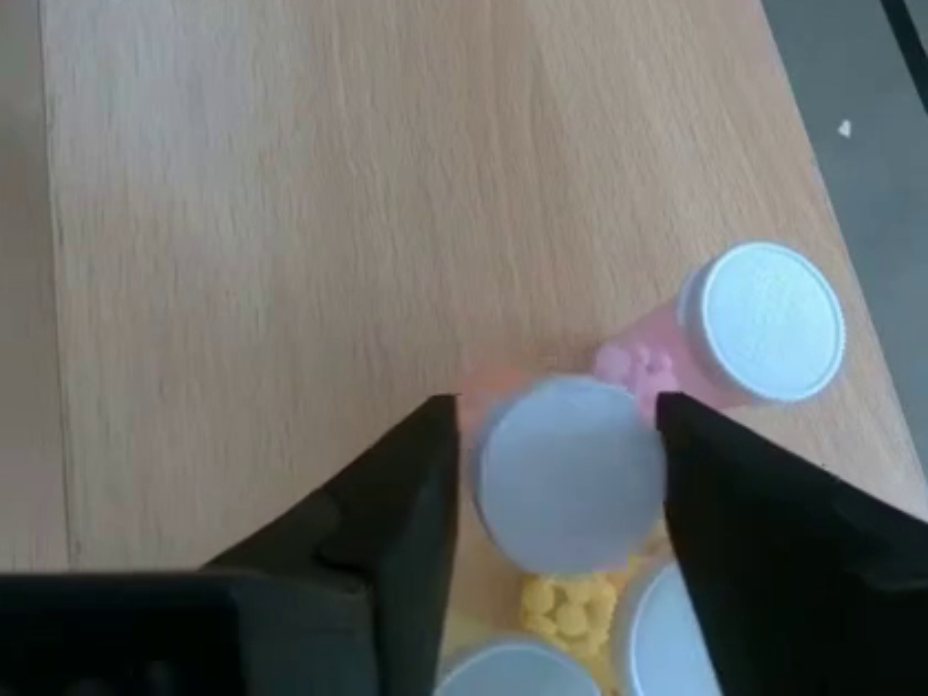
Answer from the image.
To bring the pink-filled bottle near <767, 321> toward the white-capped bottle near <571, 487>, should the gripper drag it rightward in the image? Answer in JSON.
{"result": "no"}
Suppose wrapping paper unrolled sideways across the frame reached the pink-filled bottle near <767, 321> first and the white-capped bottle near <571, 487> second. Which edge, left or right, did it start at? Answer in JSON.
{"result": "right"}
